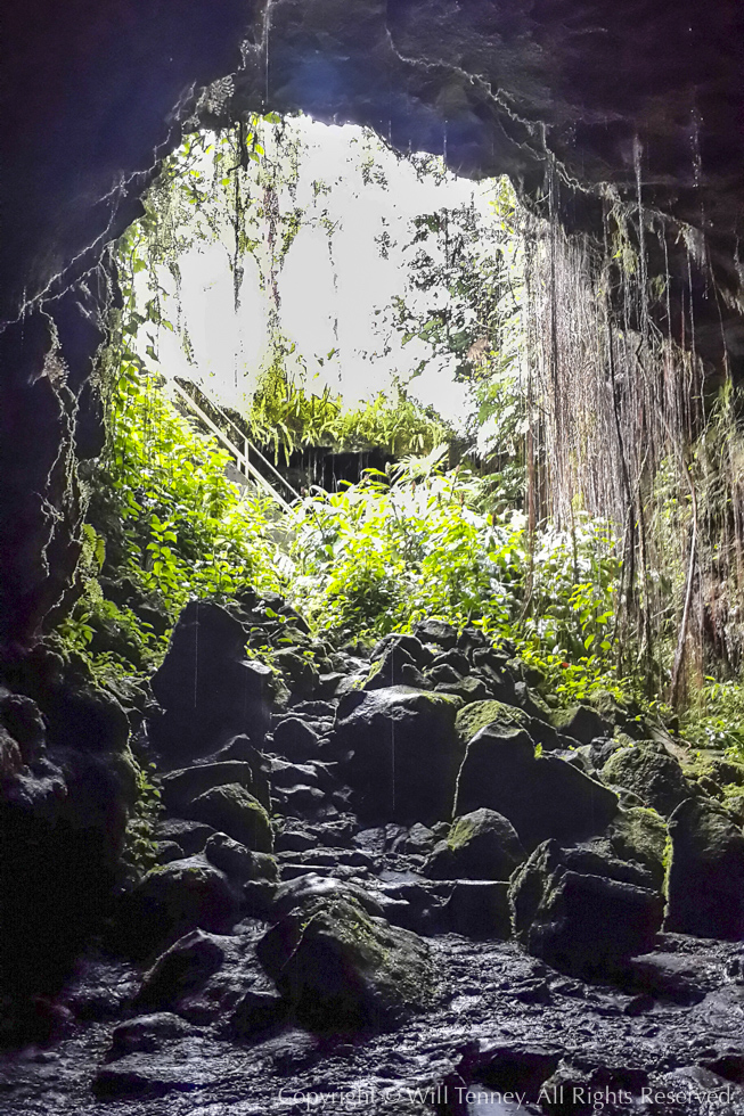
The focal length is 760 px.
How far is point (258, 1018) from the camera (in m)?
3.047
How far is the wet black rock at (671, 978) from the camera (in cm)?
347.3
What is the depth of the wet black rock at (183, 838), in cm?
424.2
